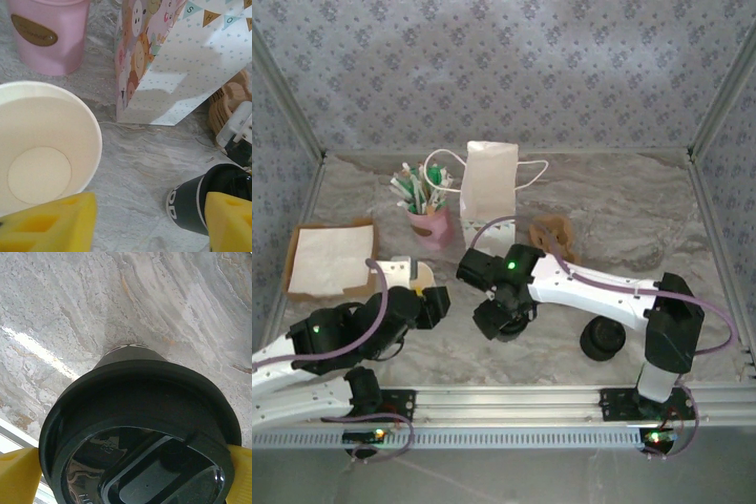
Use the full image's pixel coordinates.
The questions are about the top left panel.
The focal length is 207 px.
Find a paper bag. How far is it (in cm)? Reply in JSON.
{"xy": [204, 63], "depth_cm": 23.4}
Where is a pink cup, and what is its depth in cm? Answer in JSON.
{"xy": [51, 31], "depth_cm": 26.1}
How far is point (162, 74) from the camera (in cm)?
24.3
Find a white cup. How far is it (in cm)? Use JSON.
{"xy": [36, 152], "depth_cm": 21.9}
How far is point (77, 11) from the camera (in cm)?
25.6
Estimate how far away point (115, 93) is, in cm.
37.4
